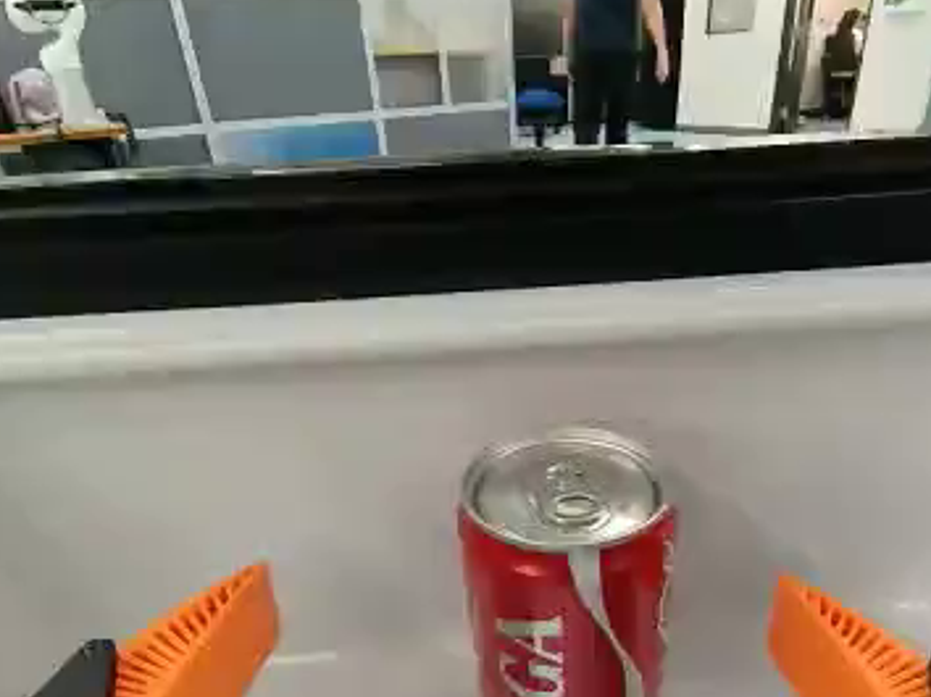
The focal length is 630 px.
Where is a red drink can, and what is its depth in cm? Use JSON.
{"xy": [566, 516], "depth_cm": 15.0}
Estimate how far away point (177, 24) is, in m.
2.704
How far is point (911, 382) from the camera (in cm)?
18.5
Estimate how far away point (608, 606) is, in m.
0.148
